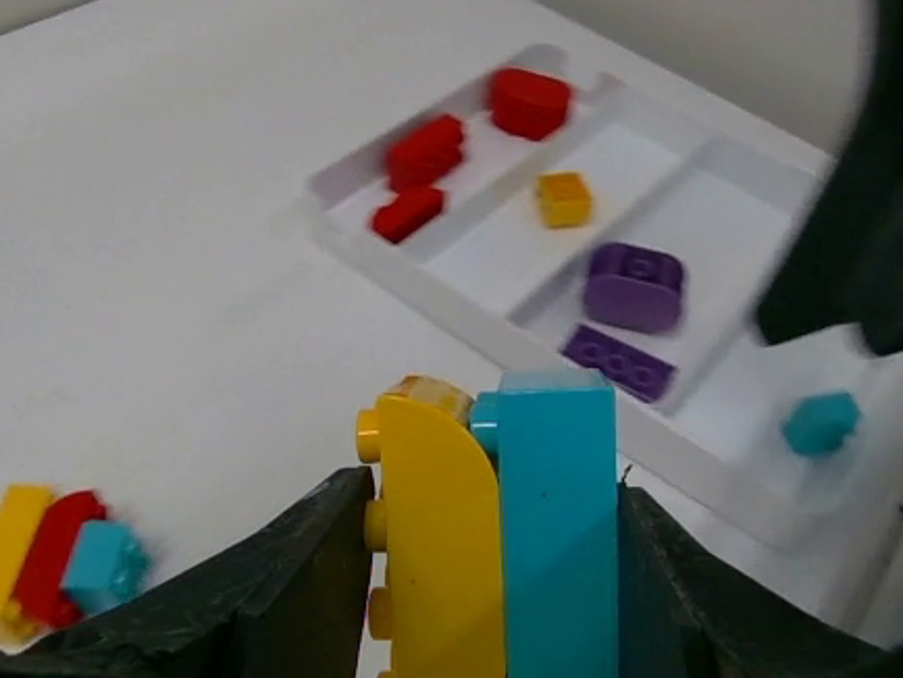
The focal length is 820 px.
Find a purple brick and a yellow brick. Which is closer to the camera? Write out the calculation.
Purple brick: at (641, 373), depth ≈ 46.3 cm
Yellow brick: at (562, 194), depth ≈ 54.8 cm
Compare the depths: 46.3 < 54.8
Closer: purple brick
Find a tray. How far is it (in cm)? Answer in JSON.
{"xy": [683, 190], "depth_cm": 60.4}
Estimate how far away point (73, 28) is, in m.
0.62
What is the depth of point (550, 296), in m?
0.50
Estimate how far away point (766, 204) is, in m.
0.61
